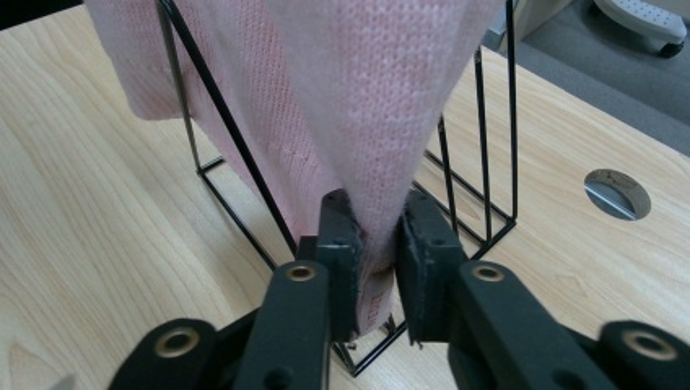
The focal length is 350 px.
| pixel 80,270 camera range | 23.4 centimeters |
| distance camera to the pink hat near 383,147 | 7.6 centimeters |
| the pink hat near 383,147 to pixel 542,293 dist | 21.3 centimeters |
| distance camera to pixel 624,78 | 125.1 centimeters |
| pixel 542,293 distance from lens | 23.3 centimeters |
